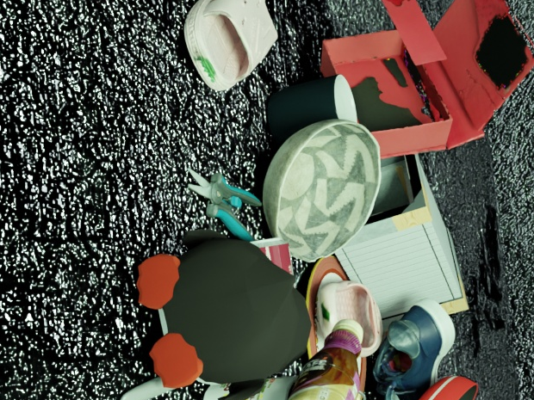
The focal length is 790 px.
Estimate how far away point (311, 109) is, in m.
0.990
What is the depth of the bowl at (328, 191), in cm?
96.8
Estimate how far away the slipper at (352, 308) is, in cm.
106.6
